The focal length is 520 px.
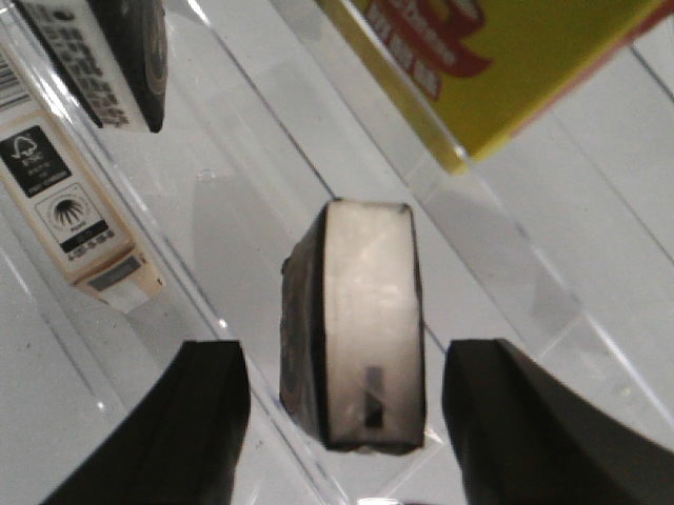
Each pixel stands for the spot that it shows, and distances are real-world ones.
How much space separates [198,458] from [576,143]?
317mm

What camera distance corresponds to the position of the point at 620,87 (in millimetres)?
345

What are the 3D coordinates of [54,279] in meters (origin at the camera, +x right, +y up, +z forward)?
(-0.130, -0.018, 0.243)

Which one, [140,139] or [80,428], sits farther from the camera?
[140,139]

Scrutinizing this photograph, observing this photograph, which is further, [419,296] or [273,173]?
[273,173]

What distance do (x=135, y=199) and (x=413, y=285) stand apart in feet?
0.60

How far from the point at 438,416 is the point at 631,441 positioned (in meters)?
0.20

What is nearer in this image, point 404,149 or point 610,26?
point 610,26

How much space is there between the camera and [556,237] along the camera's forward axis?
30.7 cm

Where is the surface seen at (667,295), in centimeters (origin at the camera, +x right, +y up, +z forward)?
(19.9, -3.3, 31.3)

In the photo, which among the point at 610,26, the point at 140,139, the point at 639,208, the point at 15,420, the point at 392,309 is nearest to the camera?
the point at 610,26

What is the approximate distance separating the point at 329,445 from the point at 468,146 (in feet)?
0.24

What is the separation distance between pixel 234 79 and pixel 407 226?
0.649 feet

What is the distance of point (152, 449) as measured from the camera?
0.08m

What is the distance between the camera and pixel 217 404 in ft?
0.30

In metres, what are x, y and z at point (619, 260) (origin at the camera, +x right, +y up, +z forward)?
(0.170, -0.012, 0.312)

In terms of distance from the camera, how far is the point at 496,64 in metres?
0.10

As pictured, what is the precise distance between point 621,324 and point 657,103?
156mm

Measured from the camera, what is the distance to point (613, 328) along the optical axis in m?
0.30

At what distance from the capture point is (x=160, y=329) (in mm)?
248

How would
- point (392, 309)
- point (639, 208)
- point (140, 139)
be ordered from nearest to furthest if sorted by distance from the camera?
point (392, 309), point (140, 139), point (639, 208)

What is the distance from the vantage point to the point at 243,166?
27.6 centimetres

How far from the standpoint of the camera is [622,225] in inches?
12.53
